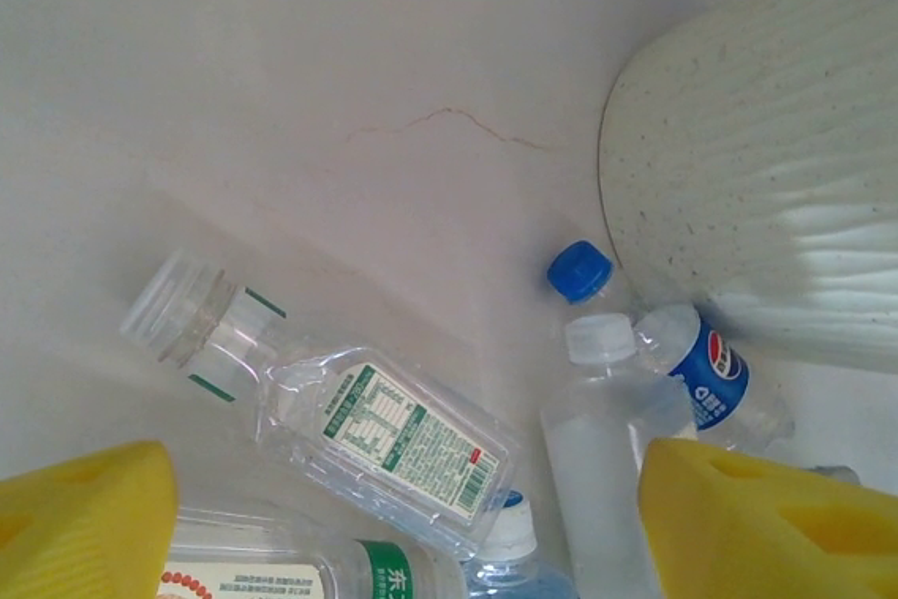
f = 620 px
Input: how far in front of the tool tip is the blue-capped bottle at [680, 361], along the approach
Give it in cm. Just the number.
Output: 18.3
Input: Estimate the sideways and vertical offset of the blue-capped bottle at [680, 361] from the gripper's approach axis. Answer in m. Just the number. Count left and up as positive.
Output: (-0.138, -0.115)
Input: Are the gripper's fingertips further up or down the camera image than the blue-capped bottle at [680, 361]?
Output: down
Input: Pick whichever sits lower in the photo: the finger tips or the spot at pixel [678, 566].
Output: the spot at pixel [678, 566]
